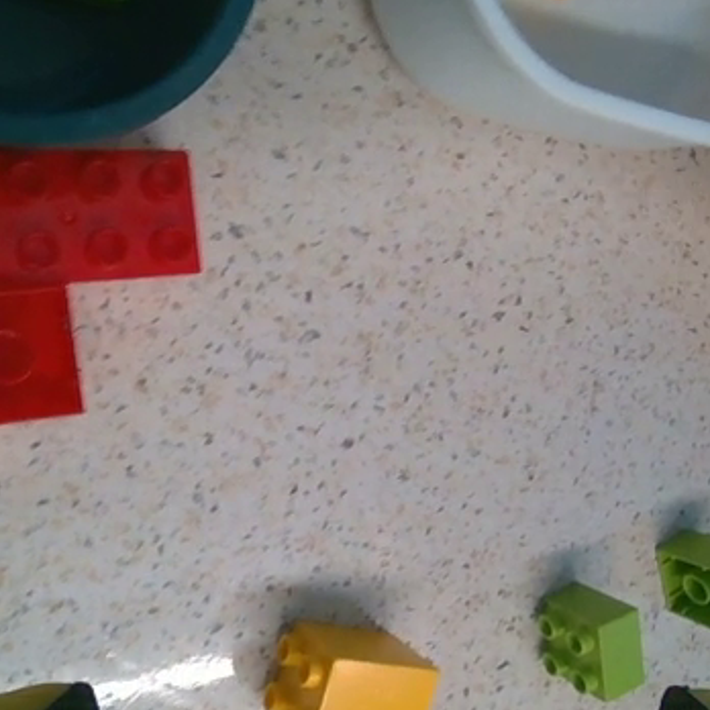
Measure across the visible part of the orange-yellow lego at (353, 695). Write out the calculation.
True span: about 5.1 cm
Opposite edges: (266, 686), (430, 703)
Apparent span = sqrt((430 - 266)^2 + (703 - 686)^2) = 165 px
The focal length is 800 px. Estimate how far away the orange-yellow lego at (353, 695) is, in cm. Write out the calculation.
Distance from the camera = focal length * true span / apparent span = 800 * 5.1 / 165 = 24.7 cm
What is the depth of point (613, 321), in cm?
30.1
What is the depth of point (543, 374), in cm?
28.9
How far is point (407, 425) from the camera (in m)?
0.265
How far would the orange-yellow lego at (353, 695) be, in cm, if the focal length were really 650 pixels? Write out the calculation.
Distance from the camera = focal length * true span / apparent span = 650 * 5.1 / 165 = 20.1 cm
